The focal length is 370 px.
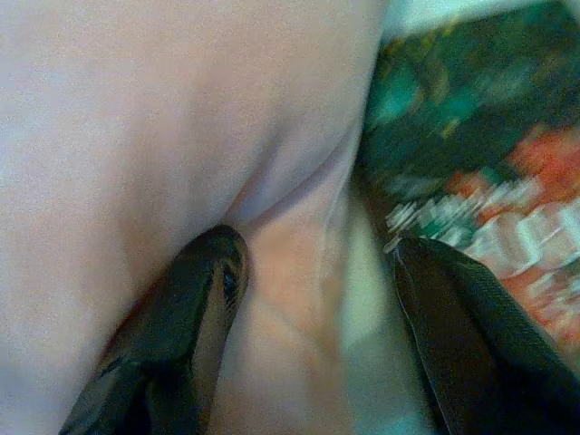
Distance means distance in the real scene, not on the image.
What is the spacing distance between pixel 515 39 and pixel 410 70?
0.194 feet

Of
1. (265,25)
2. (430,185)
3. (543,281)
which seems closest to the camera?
(265,25)

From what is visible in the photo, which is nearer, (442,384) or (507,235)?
(442,384)

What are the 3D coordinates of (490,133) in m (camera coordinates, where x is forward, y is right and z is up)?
(0.182, 0.101, 0.041)

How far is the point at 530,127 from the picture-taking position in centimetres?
17.9

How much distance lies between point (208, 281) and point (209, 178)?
22 mm

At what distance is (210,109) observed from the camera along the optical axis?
2.98 inches

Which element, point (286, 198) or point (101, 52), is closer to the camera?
point (101, 52)

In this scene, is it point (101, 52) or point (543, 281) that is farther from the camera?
point (543, 281)

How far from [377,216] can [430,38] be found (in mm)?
122

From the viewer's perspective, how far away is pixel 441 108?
7.58 inches

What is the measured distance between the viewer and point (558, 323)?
0.142m

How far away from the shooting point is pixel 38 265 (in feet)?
0.210

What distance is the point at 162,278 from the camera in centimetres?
6.8

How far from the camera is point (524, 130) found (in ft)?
0.588

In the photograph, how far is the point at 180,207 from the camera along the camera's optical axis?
0.245 ft

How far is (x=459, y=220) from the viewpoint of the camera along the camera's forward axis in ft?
0.544

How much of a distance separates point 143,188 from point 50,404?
4.0 centimetres

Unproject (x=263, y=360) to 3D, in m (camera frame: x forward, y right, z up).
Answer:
(0.099, -0.007, -0.039)

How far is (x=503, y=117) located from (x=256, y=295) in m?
0.157

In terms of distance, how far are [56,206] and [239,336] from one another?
0.058 meters

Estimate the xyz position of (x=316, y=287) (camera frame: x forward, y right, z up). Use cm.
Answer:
(12.8, 1.0, -2.5)

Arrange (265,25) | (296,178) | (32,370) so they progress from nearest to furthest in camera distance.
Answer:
(32,370) → (265,25) → (296,178)
